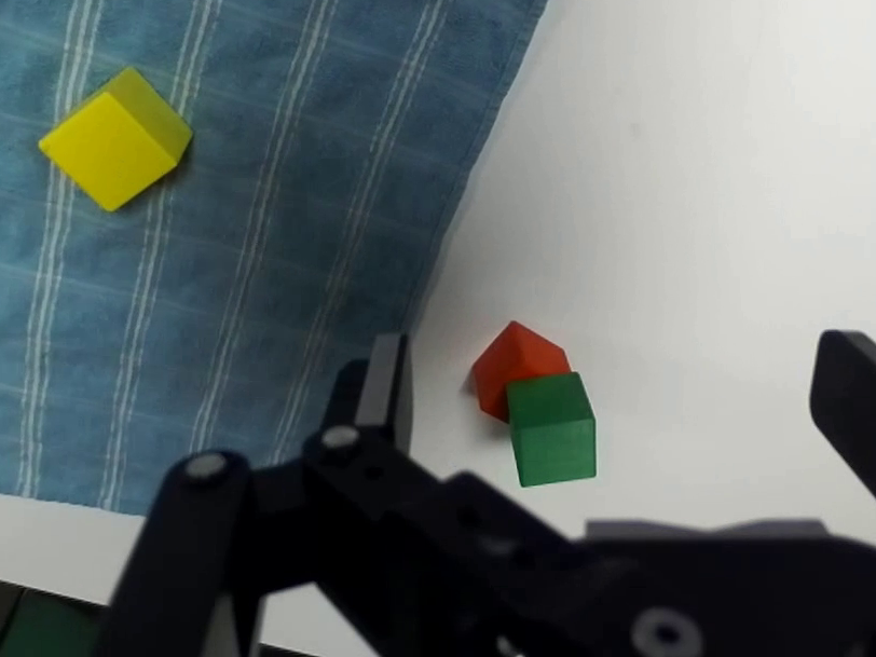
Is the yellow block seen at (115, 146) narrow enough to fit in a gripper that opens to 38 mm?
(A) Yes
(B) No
B

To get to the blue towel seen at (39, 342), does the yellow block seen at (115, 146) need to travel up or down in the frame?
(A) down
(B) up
A

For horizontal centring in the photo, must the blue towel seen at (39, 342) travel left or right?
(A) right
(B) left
A

